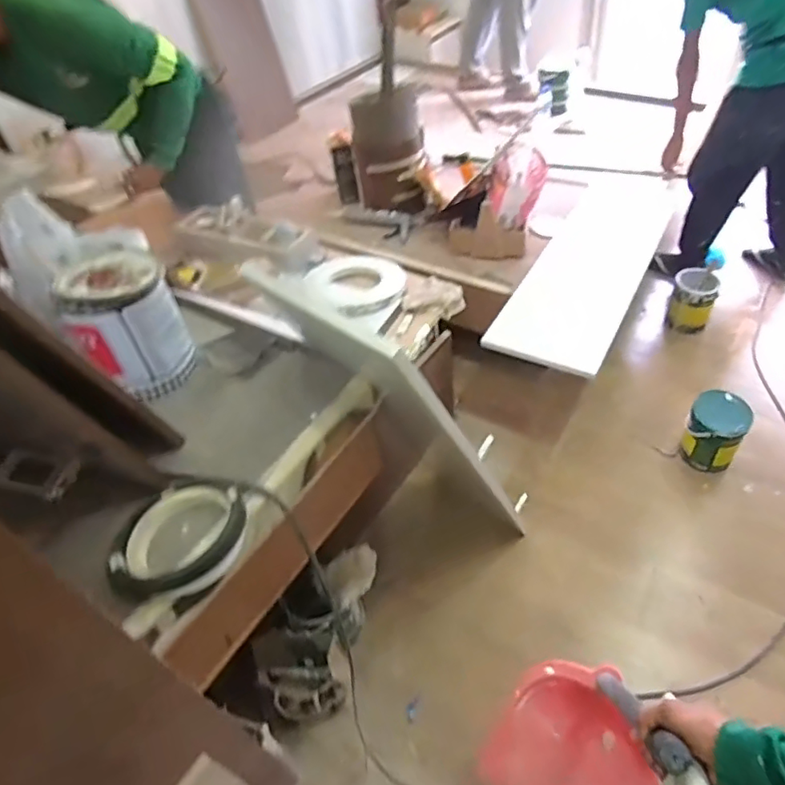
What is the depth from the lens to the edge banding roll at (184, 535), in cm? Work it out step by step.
Edge pixels: (109, 584), (242, 496)
Real span across the view ≈ 22.4 cm
Span in pixels = √((242 − 109)² + (584 − 496)²) = 159 px
Focal length ≈ 570 px
Depth = focal length × real span / span in pixels = 570 × 22.4 / 159 = 80.3 cm
